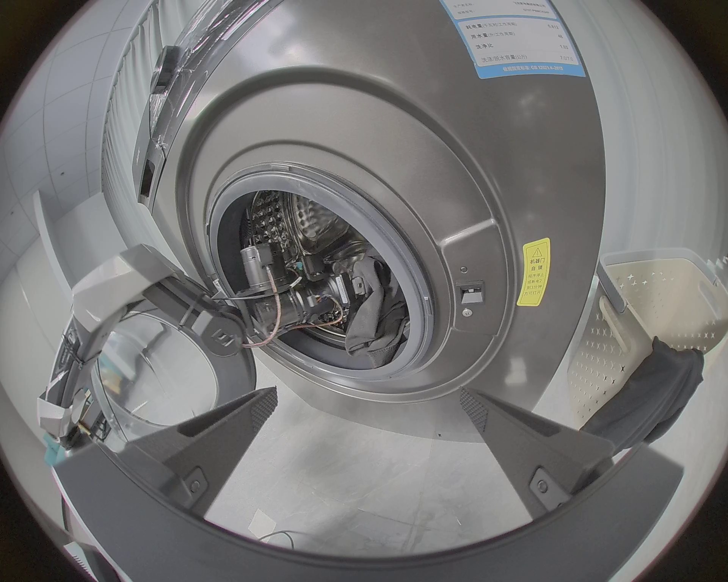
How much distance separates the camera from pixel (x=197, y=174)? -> 16.7 cm
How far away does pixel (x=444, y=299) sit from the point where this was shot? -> 16.1 cm
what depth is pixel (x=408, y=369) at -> 24.2 cm
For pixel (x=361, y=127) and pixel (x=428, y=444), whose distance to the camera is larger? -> pixel (x=428, y=444)
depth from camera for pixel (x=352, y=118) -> 9.7 cm
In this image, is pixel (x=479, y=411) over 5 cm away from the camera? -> yes
